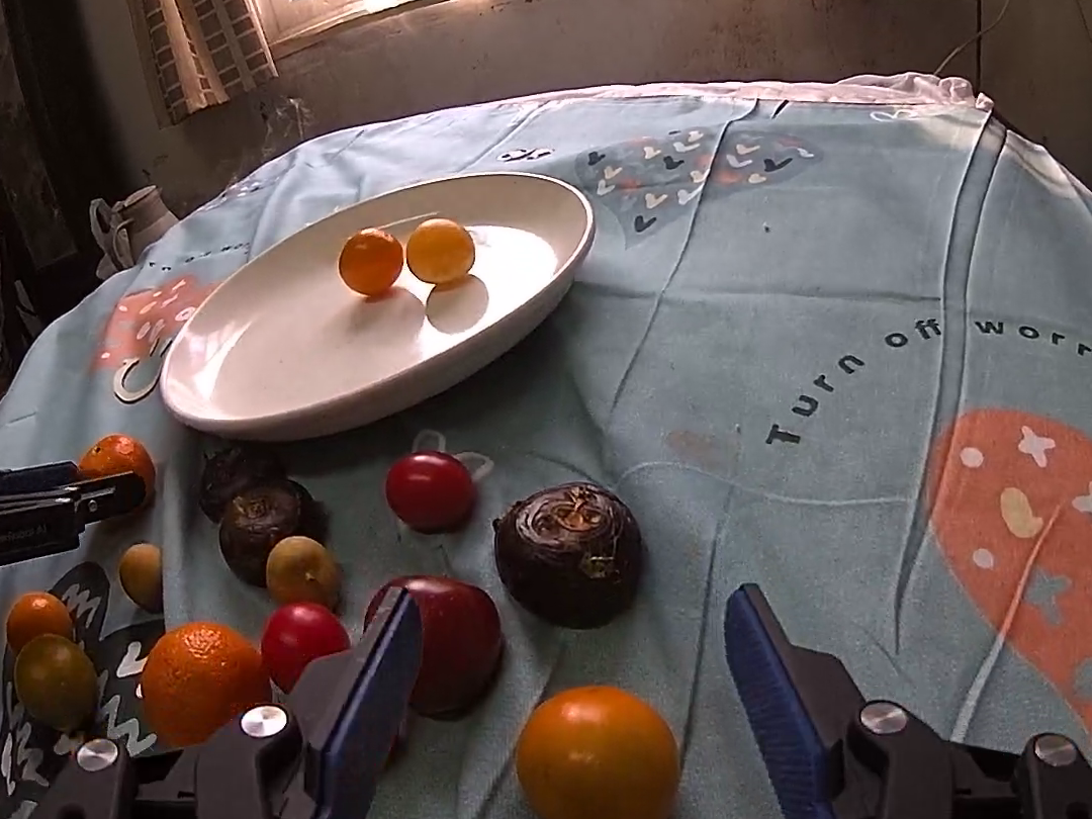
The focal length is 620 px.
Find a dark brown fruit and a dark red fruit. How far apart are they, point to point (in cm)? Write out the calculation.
Dark brown fruit: pixel (566, 545), depth ≈ 17.6 cm
Dark red fruit: pixel (426, 485), depth ≈ 20.9 cm
Offset across the image ≈ 5.1 cm
Depth offset = 20.9 - 17.6 = 3.3 cm
Total distance = sqrt(offset across the image^2 + depth offset^2) = sqrt(5.1^2 + 3.3^2) = 6.1 cm
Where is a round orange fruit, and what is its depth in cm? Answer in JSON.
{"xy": [595, 759], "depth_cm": 12.2}
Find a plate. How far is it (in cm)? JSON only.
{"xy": [280, 358], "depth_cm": 32.1}
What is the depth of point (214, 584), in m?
0.217
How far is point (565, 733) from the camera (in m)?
0.128
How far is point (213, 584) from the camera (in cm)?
21.7
